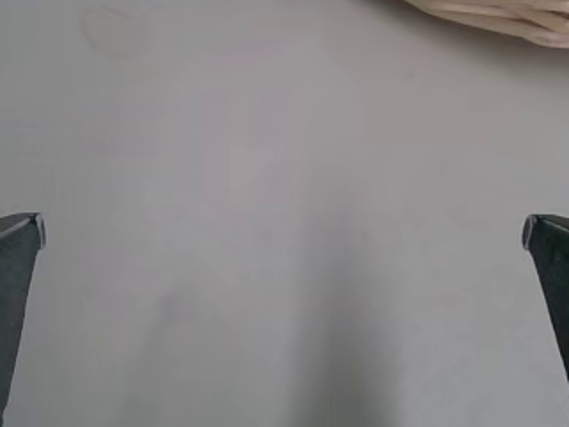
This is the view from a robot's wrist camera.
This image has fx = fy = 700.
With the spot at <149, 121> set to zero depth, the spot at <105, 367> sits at -3.4 cm.
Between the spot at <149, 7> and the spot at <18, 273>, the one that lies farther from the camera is the spot at <149, 7>.
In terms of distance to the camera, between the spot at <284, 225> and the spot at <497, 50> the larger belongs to the spot at <497, 50>.
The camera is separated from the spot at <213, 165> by 16.2 cm.
